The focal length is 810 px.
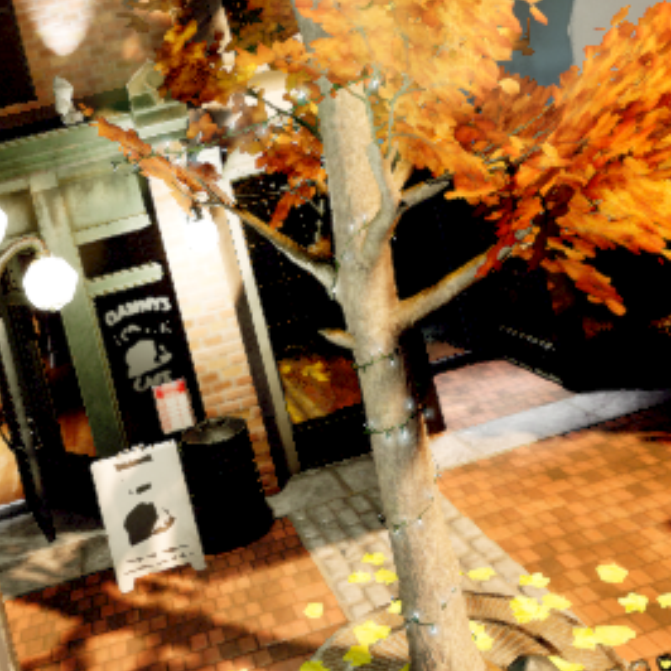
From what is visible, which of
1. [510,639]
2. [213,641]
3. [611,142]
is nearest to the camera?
[611,142]

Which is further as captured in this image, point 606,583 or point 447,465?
point 447,465

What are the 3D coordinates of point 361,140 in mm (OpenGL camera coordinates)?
(134, 1079, -4426)

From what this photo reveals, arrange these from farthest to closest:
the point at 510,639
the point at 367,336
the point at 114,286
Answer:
1. the point at 114,286
2. the point at 510,639
3. the point at 367,336

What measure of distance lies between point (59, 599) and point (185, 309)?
267cm

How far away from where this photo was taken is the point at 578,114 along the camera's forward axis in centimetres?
310

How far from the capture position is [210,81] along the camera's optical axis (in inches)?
210

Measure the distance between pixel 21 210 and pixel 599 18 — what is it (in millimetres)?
5169

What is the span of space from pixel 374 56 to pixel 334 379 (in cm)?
572

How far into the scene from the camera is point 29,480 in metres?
8.53

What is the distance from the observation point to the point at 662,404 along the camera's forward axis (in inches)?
345

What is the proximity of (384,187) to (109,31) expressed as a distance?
14.6 feet

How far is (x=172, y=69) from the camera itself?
547 centimetres

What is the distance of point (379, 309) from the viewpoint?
4.69m

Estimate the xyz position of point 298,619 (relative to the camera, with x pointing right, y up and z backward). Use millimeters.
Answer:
(-344, -1930, -6378)

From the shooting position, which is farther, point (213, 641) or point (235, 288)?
point (235, 288)

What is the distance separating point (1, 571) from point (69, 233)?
320 centimetres

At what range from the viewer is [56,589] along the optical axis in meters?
7.28

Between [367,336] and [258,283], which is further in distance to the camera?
[258,283]

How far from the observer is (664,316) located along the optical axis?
9.59m

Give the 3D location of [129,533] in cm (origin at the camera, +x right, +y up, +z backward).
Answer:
(-175, -159, -699)

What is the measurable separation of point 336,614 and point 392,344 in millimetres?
2487

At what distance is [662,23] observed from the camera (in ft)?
9.74
